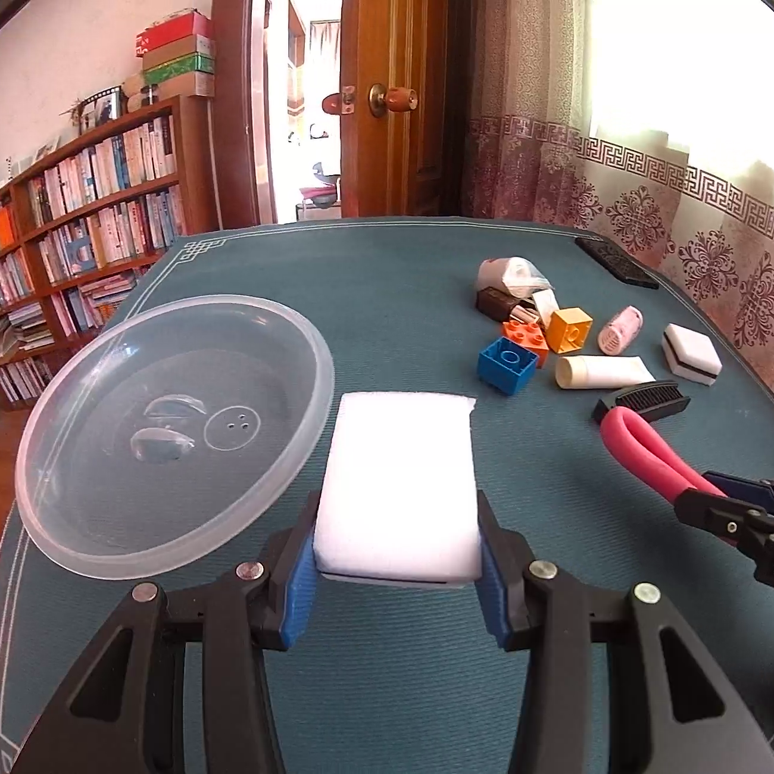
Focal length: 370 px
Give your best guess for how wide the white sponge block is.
4.5 centimetres
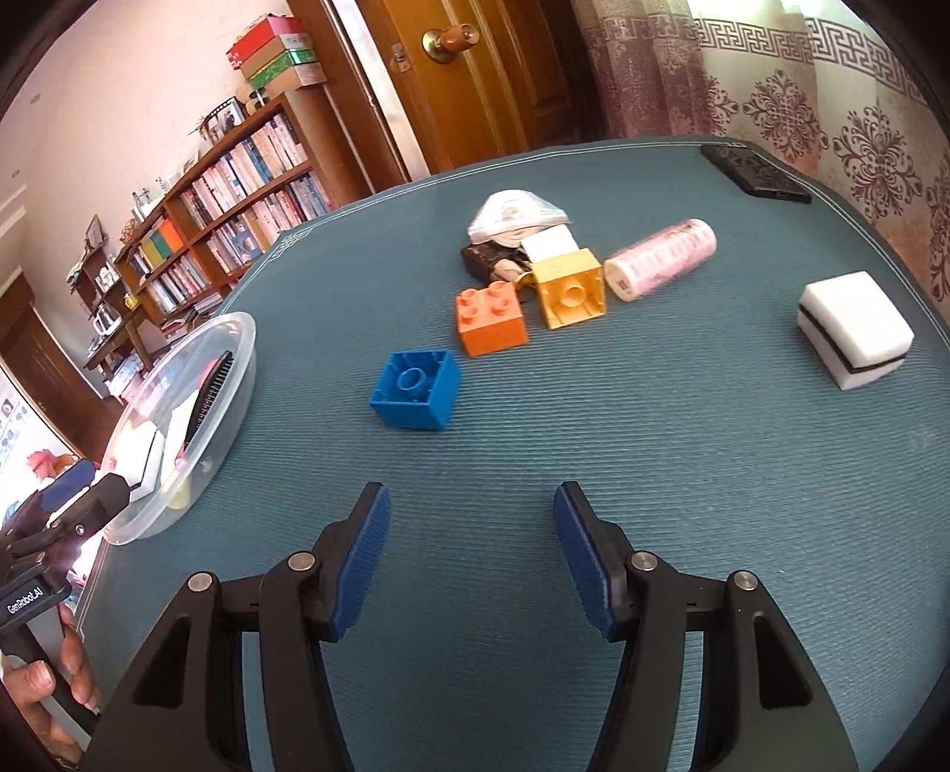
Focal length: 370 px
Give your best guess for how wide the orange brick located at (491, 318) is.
3.2 centimetres
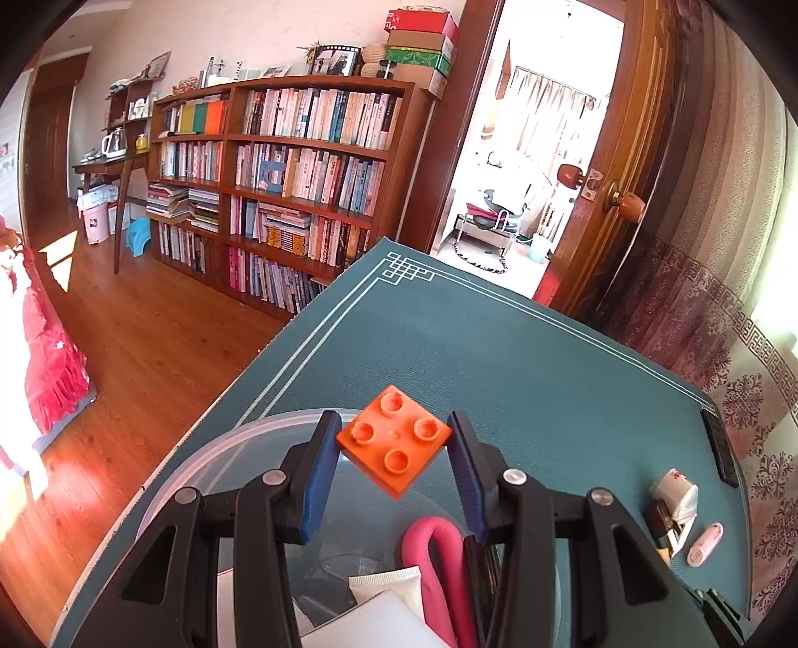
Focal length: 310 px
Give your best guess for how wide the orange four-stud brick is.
3.0 centimetres
